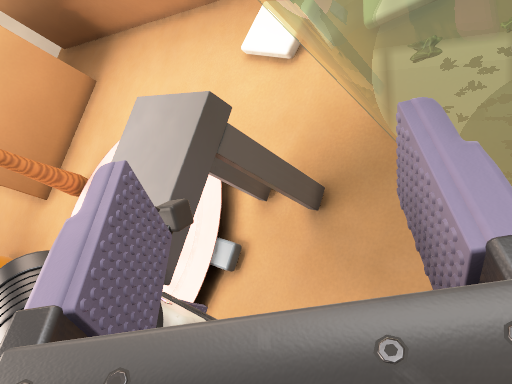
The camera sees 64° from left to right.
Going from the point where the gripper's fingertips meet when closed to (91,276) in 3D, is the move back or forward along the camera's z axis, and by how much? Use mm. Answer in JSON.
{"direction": "back", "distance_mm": 35}

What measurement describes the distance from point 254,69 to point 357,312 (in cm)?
84.7

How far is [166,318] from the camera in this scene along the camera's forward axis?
303 mm

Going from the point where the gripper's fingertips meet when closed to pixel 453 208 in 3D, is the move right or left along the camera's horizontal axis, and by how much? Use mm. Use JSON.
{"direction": "right", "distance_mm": 36}

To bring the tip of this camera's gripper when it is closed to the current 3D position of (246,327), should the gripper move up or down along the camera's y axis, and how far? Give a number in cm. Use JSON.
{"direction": "down", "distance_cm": 2.7}

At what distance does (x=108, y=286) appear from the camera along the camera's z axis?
10.2cm

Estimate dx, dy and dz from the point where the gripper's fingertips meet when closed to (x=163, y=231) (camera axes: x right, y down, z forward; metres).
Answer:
(-0.036, 0.018, 0.011)

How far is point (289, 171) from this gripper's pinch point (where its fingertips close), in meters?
0.447

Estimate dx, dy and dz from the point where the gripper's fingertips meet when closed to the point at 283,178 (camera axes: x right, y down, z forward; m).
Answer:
(0.034, -0.014, 0.436)

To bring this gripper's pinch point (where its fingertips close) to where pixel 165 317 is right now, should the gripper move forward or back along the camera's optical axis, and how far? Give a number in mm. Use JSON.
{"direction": "forward", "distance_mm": 173}

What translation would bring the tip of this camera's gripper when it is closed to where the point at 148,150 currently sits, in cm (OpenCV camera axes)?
(-13.6, -4.6, 36.7)

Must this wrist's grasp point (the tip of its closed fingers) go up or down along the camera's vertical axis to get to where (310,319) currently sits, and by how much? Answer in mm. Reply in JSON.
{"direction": "down", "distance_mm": 25}

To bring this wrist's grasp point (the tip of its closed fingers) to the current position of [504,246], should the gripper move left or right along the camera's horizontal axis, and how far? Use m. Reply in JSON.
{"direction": "right", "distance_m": 0.040}

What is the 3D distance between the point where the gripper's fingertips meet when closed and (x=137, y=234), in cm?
4.4

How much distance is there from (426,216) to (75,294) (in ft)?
0.280

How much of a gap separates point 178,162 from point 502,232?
1.307ft

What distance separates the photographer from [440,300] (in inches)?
2.44

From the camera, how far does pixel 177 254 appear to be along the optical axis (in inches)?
17.80

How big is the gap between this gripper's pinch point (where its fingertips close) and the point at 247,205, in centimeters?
61.2

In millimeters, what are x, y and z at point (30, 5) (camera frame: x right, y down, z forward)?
(-803, -664, 1446)
